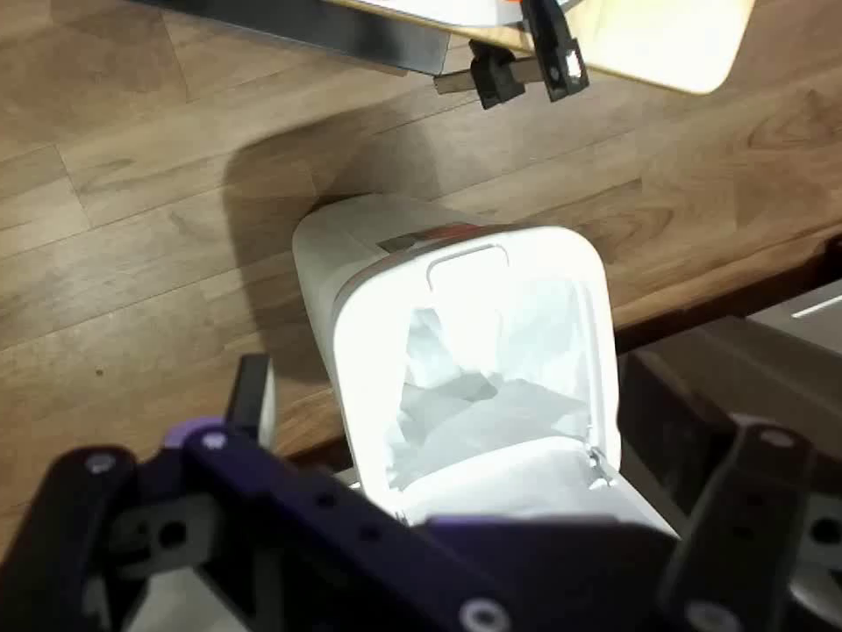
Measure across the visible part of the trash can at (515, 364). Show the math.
Real size ≈ 31.7 cm
Endpoints: (341, 410), (613, 339)
Size in pixels = √((613 − 341)² + (410 − 339)²) = 281 px
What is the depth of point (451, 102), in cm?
120.3
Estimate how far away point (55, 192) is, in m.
1.117
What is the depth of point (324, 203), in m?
1.215
